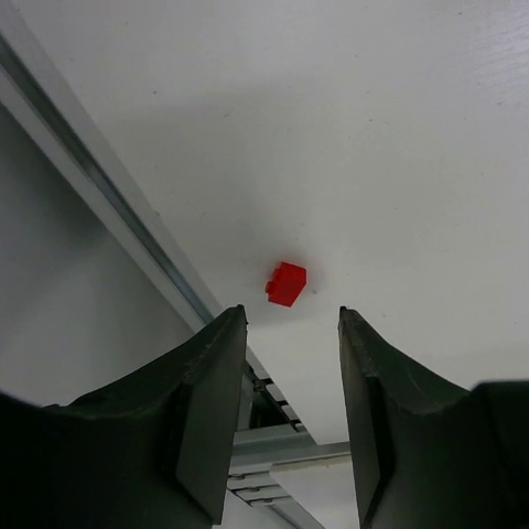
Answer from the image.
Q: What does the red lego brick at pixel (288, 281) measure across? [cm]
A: The red lego brick at pixel (288, 281): about 1.2 cm.
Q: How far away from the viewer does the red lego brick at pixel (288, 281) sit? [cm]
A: Roughly 16.2 cm.
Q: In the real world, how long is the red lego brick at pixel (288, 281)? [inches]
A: I'd put the red lego brick at pixel (288, 281) at 0.7 in.
